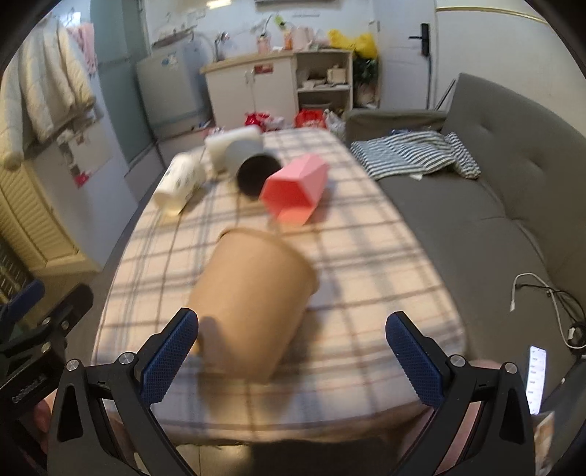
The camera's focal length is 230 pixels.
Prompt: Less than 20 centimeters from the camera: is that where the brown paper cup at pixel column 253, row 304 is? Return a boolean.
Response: true

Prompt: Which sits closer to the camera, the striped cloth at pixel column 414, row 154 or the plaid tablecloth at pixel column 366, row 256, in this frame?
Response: plaid tablecloth

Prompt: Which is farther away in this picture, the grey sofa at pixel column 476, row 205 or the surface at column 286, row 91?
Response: surface at column 286, row 91

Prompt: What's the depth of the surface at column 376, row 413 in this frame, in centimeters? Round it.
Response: 13

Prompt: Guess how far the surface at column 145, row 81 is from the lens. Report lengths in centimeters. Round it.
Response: 116

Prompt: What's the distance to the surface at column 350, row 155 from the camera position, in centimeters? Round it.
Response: 40

